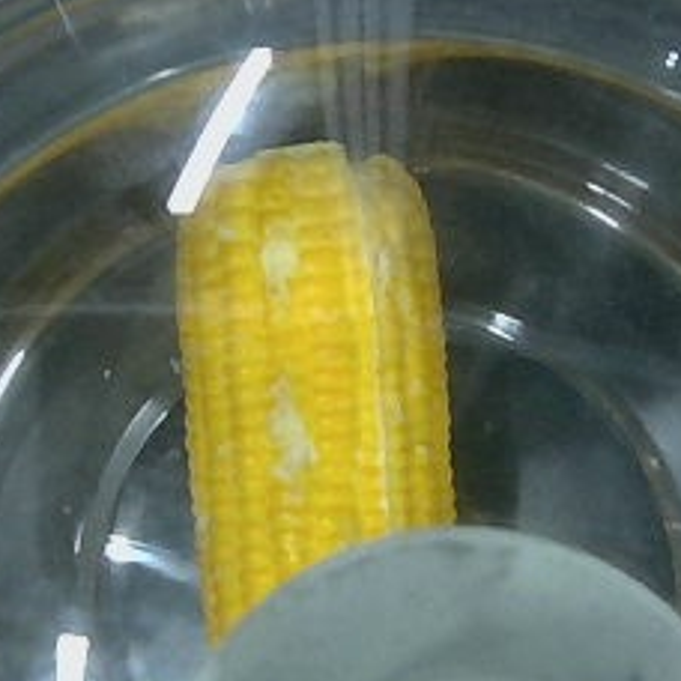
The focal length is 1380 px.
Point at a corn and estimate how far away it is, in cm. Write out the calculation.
Position in the image: (306, 252)
Edges: (187, 396), (443, 378)
Size in pixels = sqrt((443 - 187)**2 + (396 - 378)**2) = 257 px
Actual size ~ 4.8 cm
Depth = focal length * actual size / size in pixels = 1380 * 4.8 / 257 = 25.8 cm
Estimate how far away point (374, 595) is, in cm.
16.1
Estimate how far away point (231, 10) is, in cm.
20.9
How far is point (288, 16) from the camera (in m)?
0.21
